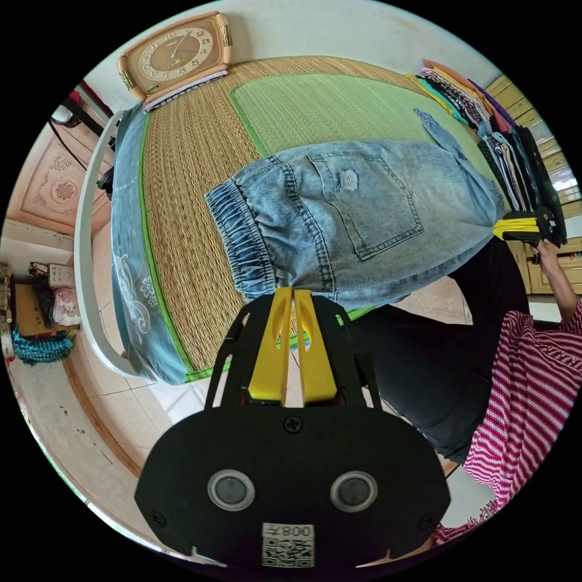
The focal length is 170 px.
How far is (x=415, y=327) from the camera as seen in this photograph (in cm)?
24.3

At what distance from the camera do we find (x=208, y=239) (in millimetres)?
234

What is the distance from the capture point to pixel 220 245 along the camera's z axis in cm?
23.5

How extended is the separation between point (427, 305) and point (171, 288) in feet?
3.86

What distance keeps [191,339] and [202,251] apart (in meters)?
0.14

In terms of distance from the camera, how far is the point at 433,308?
84.0 centimetres

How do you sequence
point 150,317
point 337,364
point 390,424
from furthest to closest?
point 150,317 → point 337,364 → point 390,424

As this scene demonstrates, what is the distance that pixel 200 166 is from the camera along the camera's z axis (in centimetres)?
23.1

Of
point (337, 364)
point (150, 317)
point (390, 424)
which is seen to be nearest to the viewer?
point (390, 424)

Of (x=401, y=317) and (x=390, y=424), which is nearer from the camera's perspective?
(x=390, y=424)

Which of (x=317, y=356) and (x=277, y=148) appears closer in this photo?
(x=317, y=356)

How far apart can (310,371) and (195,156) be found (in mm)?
394

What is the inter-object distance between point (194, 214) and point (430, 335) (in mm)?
430

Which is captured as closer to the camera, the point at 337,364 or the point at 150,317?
the point at 337,364

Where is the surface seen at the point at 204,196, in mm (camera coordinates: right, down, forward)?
(-140, -157, 221)

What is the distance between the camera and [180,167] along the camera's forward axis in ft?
0.75

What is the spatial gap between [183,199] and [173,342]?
24.2 cm

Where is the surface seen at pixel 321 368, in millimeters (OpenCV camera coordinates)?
(12, 32, 71)

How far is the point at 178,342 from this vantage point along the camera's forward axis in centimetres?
22.8

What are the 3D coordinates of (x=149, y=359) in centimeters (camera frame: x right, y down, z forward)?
(-25.6, 11.2, 22.5)

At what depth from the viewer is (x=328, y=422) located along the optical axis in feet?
0.15

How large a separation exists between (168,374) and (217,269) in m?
0.21

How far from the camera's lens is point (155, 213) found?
0.741ft
